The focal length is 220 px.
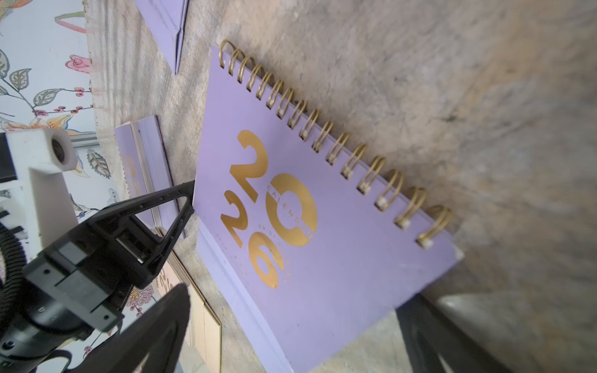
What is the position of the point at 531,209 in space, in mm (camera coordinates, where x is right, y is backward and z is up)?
(68, -65, -6)

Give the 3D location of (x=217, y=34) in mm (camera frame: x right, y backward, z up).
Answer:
(-54, -139, 94)

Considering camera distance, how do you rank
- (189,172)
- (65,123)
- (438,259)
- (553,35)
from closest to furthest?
(553,35) → (438,259) → (189,172) → (65,123)

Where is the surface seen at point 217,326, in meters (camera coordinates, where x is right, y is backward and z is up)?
(-0.104, -0.286, -0.166)

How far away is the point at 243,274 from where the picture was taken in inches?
6.50

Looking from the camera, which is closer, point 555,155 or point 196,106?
point 555,155

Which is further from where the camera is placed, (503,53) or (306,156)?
(306,156)

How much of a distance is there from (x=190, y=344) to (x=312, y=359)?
1.301 feet

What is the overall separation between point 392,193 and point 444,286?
0.133 ft

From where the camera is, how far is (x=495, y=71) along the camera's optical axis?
6.1 cm

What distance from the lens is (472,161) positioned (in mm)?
70

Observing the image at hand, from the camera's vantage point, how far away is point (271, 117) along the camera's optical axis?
0.351ft

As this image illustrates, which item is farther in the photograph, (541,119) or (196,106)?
(196,106)

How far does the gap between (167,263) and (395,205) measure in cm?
36.9

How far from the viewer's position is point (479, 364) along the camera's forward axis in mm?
64

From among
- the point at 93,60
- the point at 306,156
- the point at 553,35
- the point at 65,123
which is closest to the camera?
the point at 553,35

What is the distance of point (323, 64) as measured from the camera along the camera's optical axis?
0.095 meters

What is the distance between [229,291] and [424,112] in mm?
218

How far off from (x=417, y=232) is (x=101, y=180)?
34.24 inches

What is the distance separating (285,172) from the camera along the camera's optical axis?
0.354 feet

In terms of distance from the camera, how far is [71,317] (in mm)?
158

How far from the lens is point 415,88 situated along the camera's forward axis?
7.5cm

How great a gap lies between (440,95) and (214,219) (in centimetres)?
16.5
